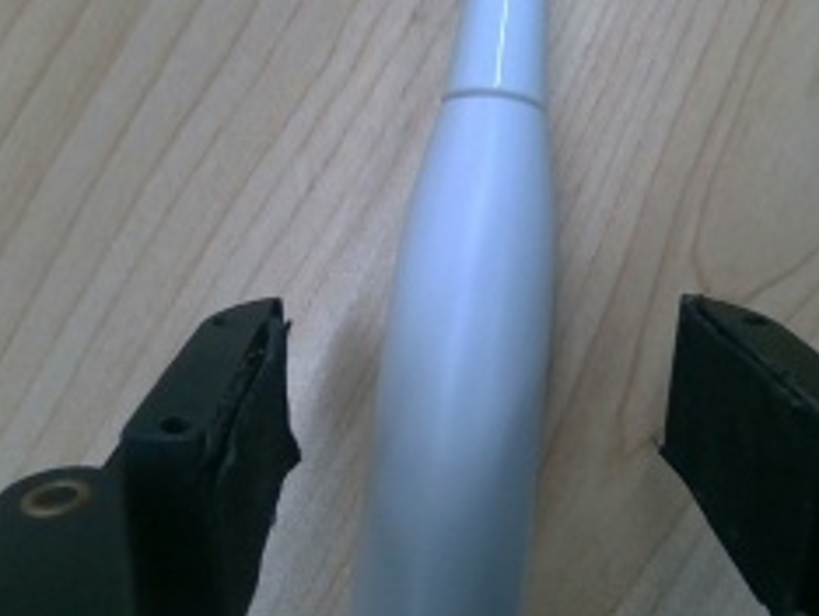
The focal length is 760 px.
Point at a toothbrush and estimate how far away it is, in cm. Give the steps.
Position in the image: (446, 512)
Opposite edges: (393, 305), (550, 323)
Size in the image = sqrt((550 - 393)^2 + (323 - 305)^2) = 158 px
Actual size ≈ 2.2 cm
Depth = focal length * actual size / size in the image = 760 * 2.2 / 158 = 10.6 cm
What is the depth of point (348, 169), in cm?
12.8
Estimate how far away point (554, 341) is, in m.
0.123
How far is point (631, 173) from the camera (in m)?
0.123
